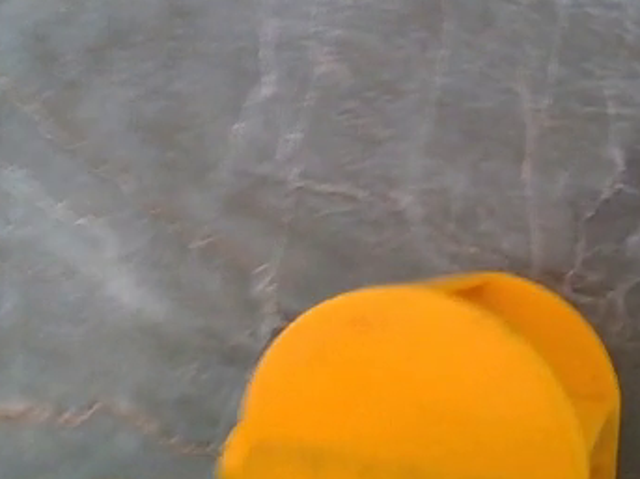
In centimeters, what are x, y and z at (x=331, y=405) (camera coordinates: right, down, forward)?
(0.1, 1.7, 7.7)

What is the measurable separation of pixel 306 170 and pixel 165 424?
49 millimetres

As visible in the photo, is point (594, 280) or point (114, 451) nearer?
point (594, 280)

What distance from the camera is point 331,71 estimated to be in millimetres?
111

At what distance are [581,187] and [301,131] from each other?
0.04 m

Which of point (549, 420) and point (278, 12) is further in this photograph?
point (278, 12)

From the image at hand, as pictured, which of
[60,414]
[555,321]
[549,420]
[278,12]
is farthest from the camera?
[60,414]

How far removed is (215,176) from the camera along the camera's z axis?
0.12 metres

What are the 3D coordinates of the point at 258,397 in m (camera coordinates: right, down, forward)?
(-0.007, 0.017, 0.082)

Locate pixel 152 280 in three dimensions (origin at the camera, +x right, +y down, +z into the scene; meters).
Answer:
(-0.027, 0.007, 0.126)

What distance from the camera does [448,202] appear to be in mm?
103

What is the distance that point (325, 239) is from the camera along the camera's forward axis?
11.2 cm

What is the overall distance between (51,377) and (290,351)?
0.07 meters

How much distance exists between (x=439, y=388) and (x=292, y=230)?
4.9 centimetres

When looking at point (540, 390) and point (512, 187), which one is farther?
point (512, 187)

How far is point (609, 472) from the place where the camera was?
9.1 centimetres

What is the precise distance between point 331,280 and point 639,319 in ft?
0.15

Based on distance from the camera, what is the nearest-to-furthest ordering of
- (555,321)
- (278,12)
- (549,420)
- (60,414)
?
(549,420) → (555,321) → (278,12) → (60,414)

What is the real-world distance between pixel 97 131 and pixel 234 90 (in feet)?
0.09

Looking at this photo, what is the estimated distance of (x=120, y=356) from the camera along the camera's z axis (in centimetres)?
13.0

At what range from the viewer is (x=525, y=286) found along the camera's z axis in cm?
9.7

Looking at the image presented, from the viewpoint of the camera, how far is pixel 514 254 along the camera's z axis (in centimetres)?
9.9

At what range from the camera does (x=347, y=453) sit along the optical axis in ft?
0.25
